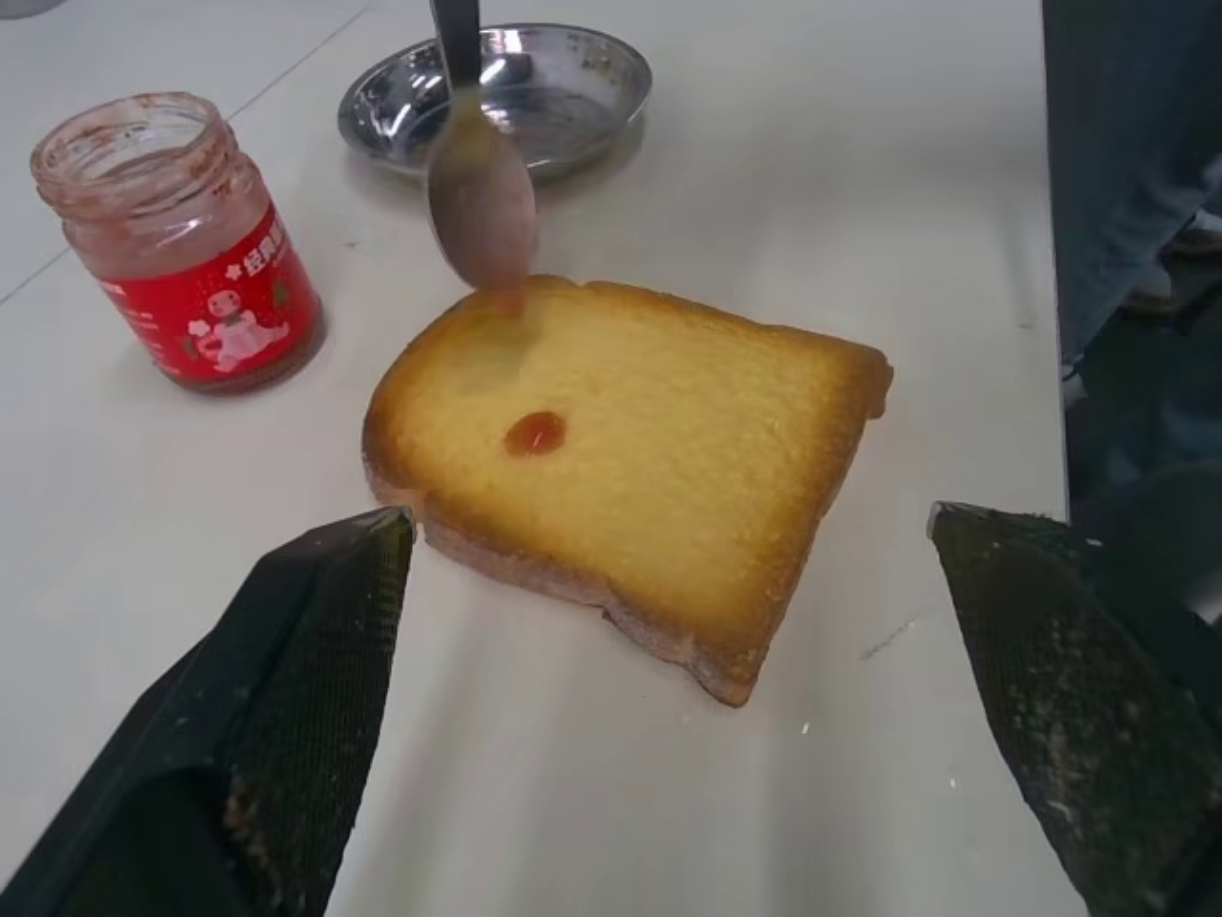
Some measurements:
Width across the jar, please. Roughly is fine.

2 inches

Can you estimate how far the slice located at [625, 449] is from the spoon located at [478, 180]? Roughly is fine.

3 inches

Find the distance between the spoon and the camera. Roughly is fine.

7 inches

